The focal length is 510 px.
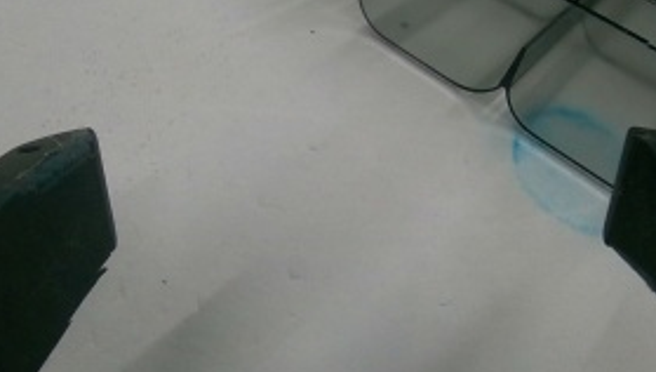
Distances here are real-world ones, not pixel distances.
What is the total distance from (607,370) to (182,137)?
124 millimetres

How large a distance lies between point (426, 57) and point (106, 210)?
0.12 m

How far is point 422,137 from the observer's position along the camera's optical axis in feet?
0.51

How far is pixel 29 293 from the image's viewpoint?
0.06 metres

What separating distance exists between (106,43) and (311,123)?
2.78 inches

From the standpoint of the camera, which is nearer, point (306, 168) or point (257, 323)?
point (257, 323)

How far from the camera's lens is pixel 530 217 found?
145 mm

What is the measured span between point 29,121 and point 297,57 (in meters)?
0.08

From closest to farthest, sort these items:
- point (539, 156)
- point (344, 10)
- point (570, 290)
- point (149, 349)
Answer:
1. point (149, 349)
2. point (570, 290)
3. point (539, 156)
4. point (344, 10)

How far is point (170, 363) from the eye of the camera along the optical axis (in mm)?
108

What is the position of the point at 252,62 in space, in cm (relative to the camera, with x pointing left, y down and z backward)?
(2.4, -4.0, -16.5)

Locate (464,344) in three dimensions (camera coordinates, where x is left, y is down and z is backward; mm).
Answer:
(-32, 37, -120)

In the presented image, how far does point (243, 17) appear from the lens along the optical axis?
0.584 feet

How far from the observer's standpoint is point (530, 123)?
0.544 ft

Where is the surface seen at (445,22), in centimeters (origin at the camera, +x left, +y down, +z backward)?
(-3.7, -5.1, -15.8)

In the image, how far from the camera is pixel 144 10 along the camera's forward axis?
17.3cm

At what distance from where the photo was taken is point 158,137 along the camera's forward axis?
0.467 ft

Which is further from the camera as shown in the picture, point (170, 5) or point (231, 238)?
point (170, 5)

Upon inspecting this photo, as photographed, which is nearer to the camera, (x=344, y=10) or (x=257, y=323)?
(x=257, y=323)

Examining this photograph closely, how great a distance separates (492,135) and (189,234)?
0.320ft

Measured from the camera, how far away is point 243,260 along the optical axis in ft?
0.41

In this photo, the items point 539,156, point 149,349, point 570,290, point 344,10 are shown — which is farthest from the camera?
point 344,10

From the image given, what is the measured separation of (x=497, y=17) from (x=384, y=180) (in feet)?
0.19
